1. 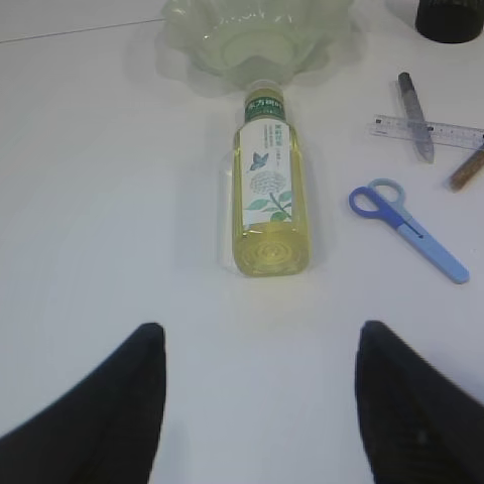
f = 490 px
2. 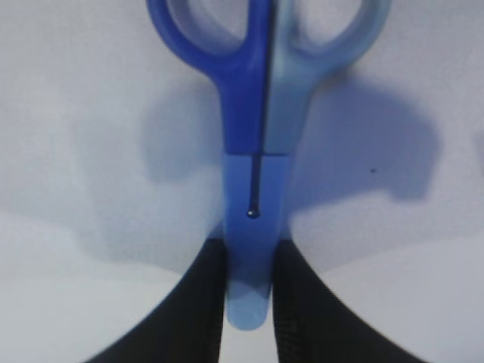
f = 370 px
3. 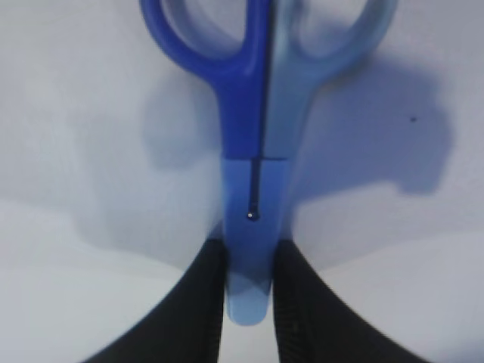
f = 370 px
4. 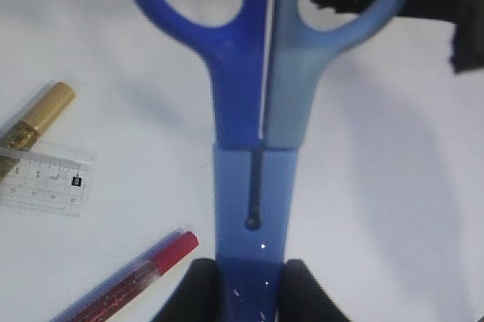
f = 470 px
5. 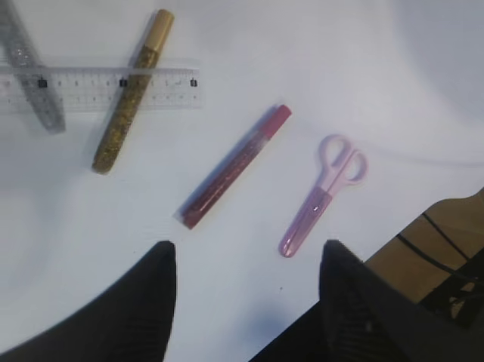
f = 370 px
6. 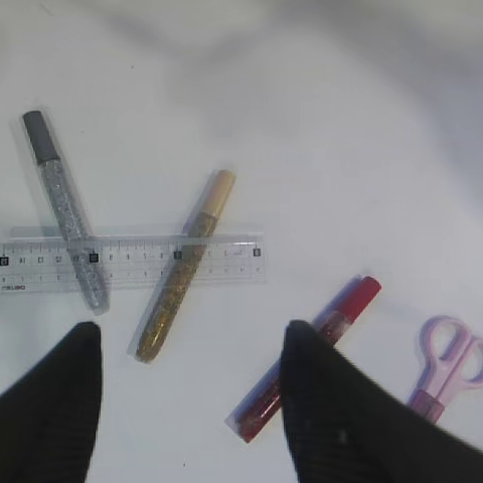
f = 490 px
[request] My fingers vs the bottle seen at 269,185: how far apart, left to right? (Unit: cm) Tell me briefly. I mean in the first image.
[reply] Estimate: 1.0 centimeters to the right.
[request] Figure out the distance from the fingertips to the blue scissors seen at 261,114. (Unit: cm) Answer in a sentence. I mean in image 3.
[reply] I estimate 5.5 centimeters.
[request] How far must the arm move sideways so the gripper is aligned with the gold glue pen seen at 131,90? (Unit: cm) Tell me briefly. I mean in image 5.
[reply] Should be 8.2 centimeters to the left.
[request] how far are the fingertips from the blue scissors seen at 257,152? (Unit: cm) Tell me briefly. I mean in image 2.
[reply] Approximately 4.5 centimeters.
